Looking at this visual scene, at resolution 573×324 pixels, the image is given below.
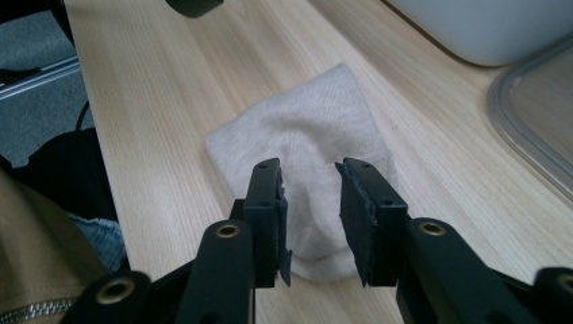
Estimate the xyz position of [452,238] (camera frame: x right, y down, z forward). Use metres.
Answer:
(0.035, 0.016, 0.062)

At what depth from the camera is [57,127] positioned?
992 millimetres

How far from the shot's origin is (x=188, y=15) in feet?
0.393

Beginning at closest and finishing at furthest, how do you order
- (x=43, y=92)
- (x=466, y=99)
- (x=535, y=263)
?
(x=535, y=263) → (x=466, y=99) → (x=43, y=92)

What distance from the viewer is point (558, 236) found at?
137mm

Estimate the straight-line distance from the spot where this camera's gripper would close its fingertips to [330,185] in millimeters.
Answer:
13

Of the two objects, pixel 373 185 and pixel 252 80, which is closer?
pixel 373 185

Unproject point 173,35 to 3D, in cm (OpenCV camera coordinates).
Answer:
(-8.5, -9.5, 22.1)

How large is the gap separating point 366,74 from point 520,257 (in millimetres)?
128

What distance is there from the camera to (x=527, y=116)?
16.6 centimetres

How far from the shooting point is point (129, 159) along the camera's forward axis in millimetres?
173

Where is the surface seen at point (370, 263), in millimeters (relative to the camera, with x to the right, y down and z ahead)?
(21, 25, 71)

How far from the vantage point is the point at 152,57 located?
0.695ft

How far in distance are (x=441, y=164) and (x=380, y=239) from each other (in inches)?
4.31

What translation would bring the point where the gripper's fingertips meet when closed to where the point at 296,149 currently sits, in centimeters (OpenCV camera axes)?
(-0.4, -1.2, 2.4)

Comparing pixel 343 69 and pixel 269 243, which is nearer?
pixel 269 243

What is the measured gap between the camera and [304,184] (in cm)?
12.1

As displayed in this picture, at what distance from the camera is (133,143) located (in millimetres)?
178

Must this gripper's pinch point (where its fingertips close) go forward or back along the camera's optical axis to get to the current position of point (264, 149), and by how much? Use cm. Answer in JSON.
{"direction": "forward", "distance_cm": 2.9}

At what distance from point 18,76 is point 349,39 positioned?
1376 millimetres

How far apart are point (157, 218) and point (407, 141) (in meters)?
0.143

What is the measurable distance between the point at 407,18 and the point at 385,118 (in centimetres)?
9.1

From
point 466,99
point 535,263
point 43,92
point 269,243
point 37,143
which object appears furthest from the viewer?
point 43,92

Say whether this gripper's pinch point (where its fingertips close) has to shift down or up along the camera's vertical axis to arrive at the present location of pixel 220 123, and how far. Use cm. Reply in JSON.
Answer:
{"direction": "up", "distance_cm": 3.0}

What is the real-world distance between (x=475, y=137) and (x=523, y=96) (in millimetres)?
42

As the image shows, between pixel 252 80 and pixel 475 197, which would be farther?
pixel 252 80

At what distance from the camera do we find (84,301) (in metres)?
0.052
